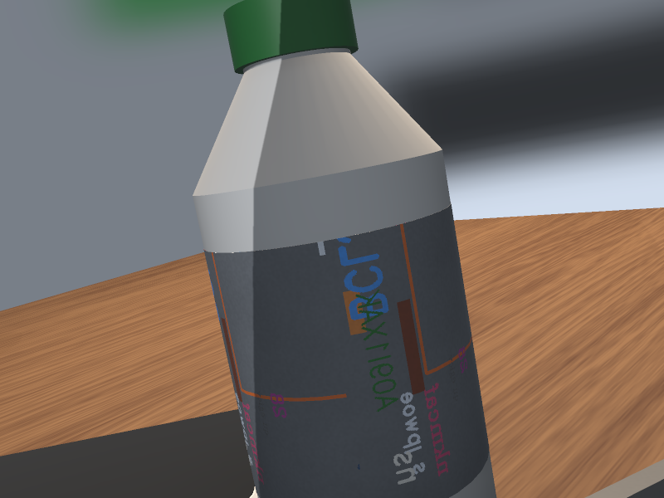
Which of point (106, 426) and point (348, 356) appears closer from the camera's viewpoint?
point (348, 356)

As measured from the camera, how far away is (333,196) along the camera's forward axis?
13.1cm

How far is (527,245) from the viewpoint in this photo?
0.479m

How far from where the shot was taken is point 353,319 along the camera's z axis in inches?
5.31

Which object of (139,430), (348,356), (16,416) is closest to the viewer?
(348,356)

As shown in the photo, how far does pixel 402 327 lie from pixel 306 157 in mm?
41

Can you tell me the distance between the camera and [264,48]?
14.3 centimetres

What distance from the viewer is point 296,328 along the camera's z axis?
0.448 feet

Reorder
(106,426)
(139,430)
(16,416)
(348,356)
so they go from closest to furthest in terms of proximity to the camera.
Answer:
(348,356) → (139,430) → (106,426) → (16,416)

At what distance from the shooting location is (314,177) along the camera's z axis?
0.130 meters

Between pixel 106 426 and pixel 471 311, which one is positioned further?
pixel 471 311

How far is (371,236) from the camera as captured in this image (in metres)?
0.134

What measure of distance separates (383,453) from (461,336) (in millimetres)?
32

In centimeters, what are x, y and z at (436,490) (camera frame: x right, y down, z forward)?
(2.3, 5.3, 14.4)

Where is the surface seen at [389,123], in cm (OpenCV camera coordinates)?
(1.2, -2.7, 14.1)

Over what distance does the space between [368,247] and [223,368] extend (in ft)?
0.670

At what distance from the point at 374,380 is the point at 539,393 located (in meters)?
0.111

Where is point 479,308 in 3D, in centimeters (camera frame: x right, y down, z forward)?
(7.7, 3.1, 34.2)

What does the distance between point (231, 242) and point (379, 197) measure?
3.3cm

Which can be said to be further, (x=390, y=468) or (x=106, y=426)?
(x=106, y=426)

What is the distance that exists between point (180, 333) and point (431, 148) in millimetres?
297

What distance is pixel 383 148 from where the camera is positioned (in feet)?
0.446

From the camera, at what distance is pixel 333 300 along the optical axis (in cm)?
13.4
